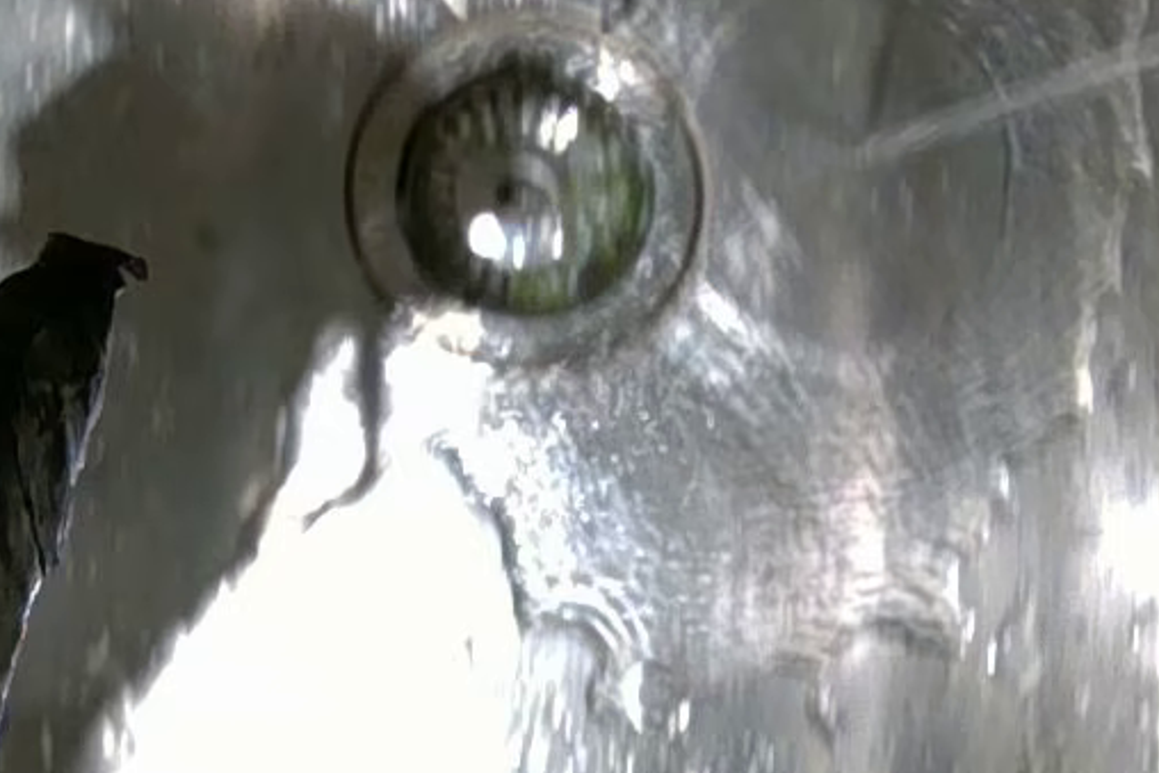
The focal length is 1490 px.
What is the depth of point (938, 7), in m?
0.502
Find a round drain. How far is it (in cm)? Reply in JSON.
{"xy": [519, 153], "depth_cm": 48.5}
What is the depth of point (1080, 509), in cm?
52.8
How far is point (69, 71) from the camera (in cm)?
45.5
